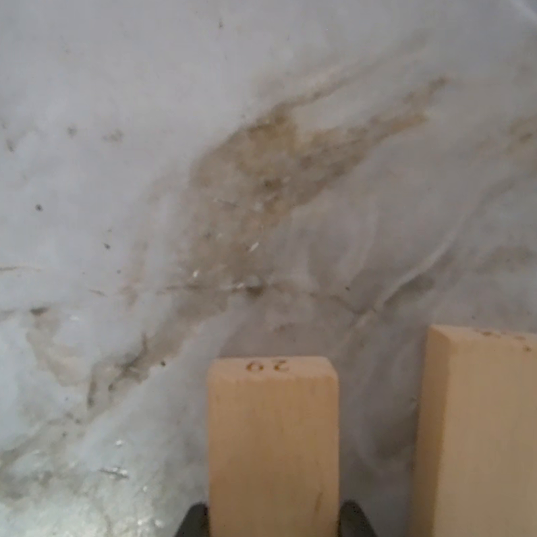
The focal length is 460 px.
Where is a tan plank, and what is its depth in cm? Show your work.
Pixel: (273, 400)
Edges: (210, 518), (337, 517)
Span in the image = sqrt((337 - 210)^2 + (518 - 517)^2) = 127 px
True span: about 2.4 cm
Distance = focal length * true span / span in the image = 460 * 2.4 / 127 = 8.7 cm
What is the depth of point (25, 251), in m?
0.098
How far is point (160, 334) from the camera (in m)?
0.099
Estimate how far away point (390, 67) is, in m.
0.095
